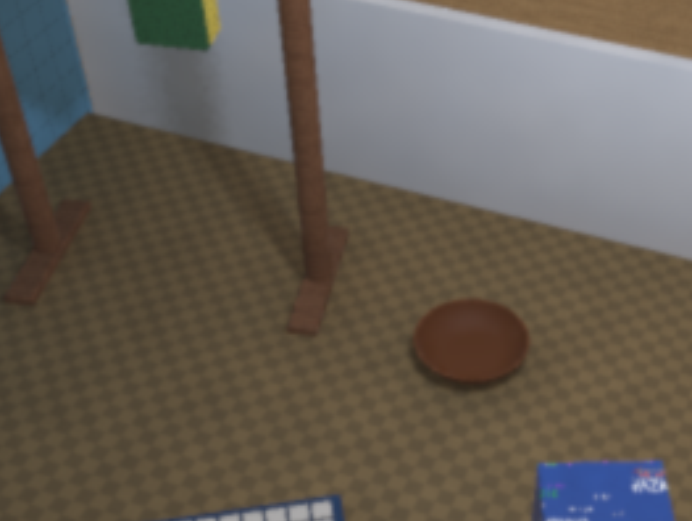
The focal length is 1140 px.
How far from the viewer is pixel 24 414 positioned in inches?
42.44

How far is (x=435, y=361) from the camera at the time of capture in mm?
1090

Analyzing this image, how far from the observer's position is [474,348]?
110.5 centimetres

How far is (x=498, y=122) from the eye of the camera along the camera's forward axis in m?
1.24

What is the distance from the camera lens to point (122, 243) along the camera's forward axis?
1256 mm

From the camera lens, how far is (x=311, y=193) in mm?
1101

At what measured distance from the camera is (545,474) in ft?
2.58
